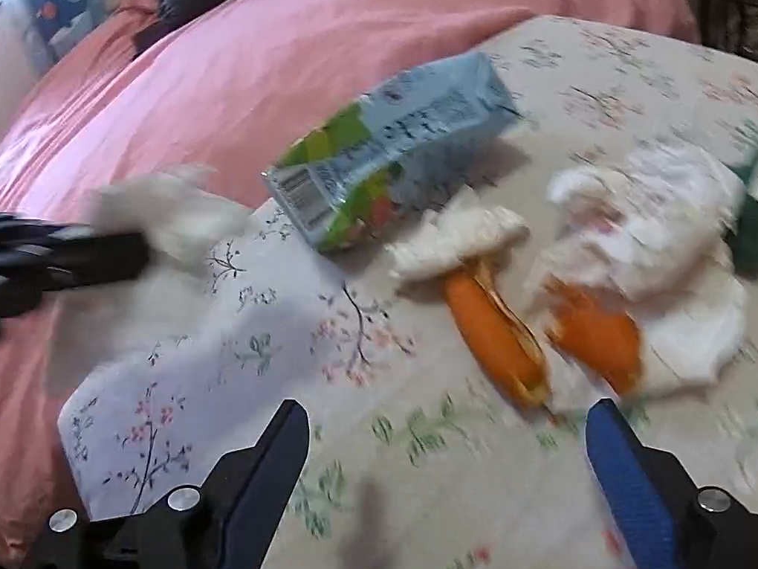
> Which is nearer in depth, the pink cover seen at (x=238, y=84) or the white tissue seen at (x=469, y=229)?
The white tissue.
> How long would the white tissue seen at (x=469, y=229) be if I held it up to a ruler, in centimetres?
About 5.7 cm.
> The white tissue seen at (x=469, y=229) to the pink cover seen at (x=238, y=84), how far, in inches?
About 9.0 in.
